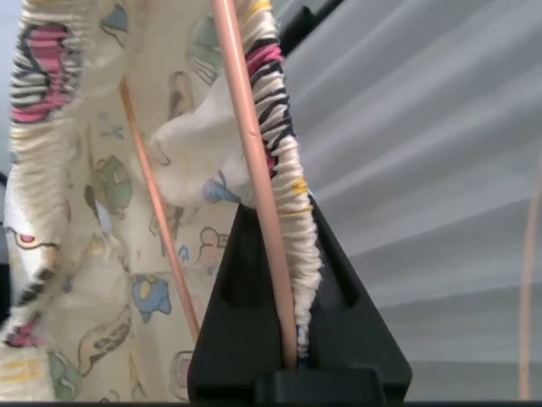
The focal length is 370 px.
- Please report the distance between the lens and the spot at (385, 245). Report lengths in cm. Answer in JSON.
- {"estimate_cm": 127.8}
- If you measured from the camera, would the spot at (341, 51) or the spot at (429, 98) be closer? Answer in JSON.
- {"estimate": "spot at (429, 98)"}
- From this vantage point, how far off is the spot at (436, 153)? Report lengths in cm. Answer in JSON.
- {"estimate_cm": 113.2}
- I'd like the distance from the camera to the spot at (538, 204). Report lengths in cm. Answer in JSON.
- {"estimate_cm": 95.9}
